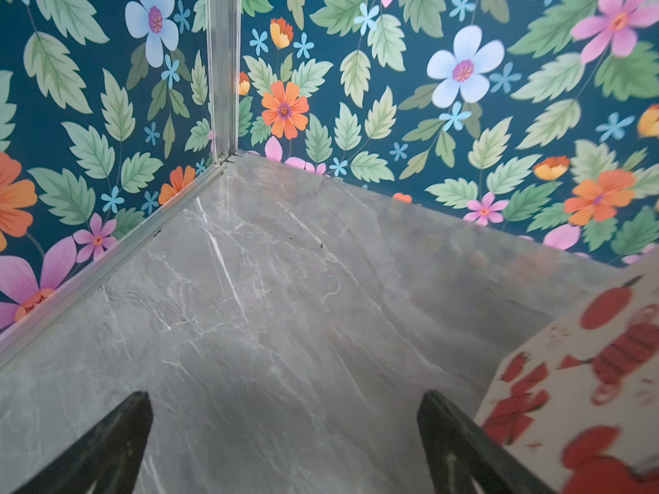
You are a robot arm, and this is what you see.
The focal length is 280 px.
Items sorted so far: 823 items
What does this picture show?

It shows a close view of the corner of a grey marbled surface with floral-patterned walls, seen past two dark gripper fingers.

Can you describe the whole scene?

A grey surface with pale marble-like veins meets two walls covered in a dark blue print of colourful flowers and green leaves. Metallic-looking trim runs up the corner and along the base of the left wall. Two dark gripper fingers reach in from the bottom, and a pale object with red printed shapes sits at the lower right.

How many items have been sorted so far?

So far, 823 items have been sorted.

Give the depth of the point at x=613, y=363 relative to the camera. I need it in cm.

17cm

